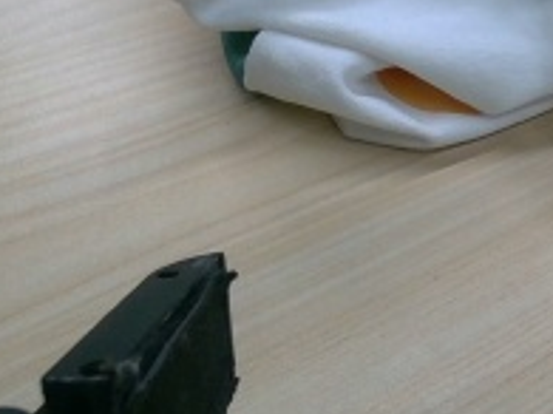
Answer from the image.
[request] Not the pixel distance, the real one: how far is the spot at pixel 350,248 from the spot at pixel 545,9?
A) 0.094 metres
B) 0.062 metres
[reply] A
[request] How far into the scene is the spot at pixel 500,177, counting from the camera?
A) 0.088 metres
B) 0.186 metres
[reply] B
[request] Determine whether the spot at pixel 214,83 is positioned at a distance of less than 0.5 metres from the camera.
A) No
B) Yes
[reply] B
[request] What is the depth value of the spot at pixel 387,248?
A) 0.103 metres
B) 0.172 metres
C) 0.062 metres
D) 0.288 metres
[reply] B
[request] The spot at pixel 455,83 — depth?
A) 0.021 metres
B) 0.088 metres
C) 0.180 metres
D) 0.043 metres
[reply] C
